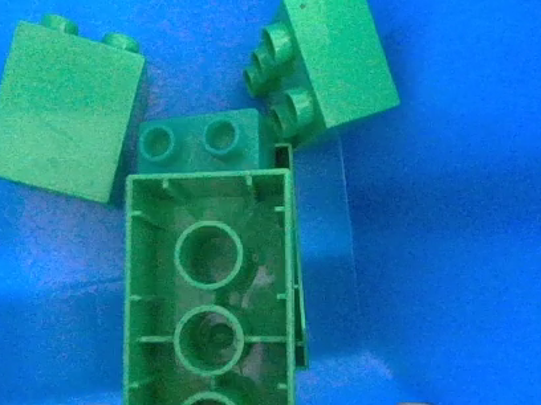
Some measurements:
Query: Estimate how far from the lens the spot at (280, 121) is. (Unit: m) Round it.
Result: Around 0.14 m.
Query: Give an estimate of the distance between the spot at (43, 102) and the spot at (166, 385). (Unit: m) Round it.
Result: The distance is about 0.07 m.
Query: How far does the camera sit from the spot at (269, 274), in m? Round it.
Result: 0.10 m or so.
Query: Let me check the distance from the spot at (419, 245) to the spot at (280, 121). (Unit: m) Round it.
Result: Straight line: 0.05 m.
Query: Find the depth of the spot at (419, 245). (Unit: m) Round it.
Result: Estimated at 0.13 m.
Query: Which is the closer of the two, the spot at (166, 385) or the spot at (43, 102)?
Result: The closer one is the spot at (166, 385).
